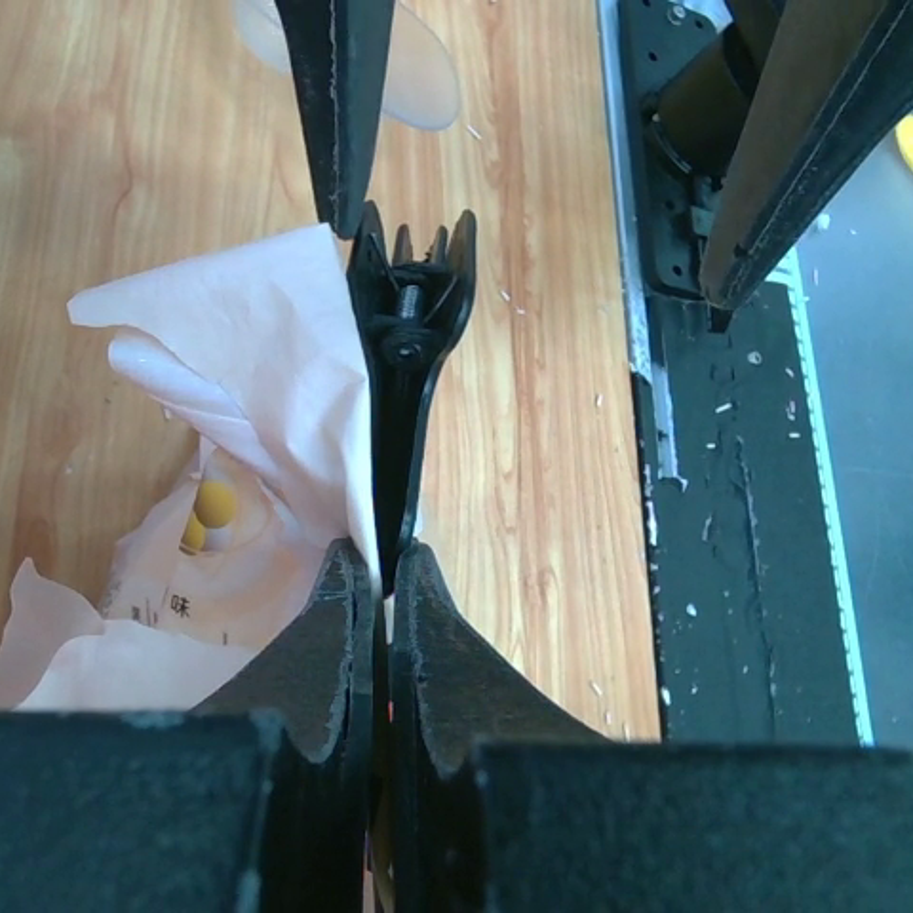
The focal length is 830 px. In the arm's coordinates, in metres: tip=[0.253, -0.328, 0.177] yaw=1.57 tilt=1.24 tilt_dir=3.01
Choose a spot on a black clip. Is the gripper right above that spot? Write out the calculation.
Black clip: at (407, 293)
Going straight down, the gripper lands at: (223, 651)
Offset right in the image ≈ 0.001 m
Offset up in the image ≈ 0.050 m
Image right, in the arm's axes = (cos(yaw), sin(yaw)) = (cos(1.57), sin(1.57)) = (0.001, 1.000)
Image up, in the arm's axes = (-sin(yaw), cos(yaw)) = (-1.000, 0.001)
Move = offset right × image right + offset up × image up = 0.001 × (0.001, 1.000) + 0.050 × (-1.000, 0.001) = (-0.050, 0.001) m
Goal = tip + move = (0.253, -0.328) + (-0.050, 0.001) = (0.203, -0.327) m
Length of the move = √((-0.050)² + 0.001²) = 0.050 m
Lined up (within 0.02 m)? 0.050 ≥ 0.02, so no
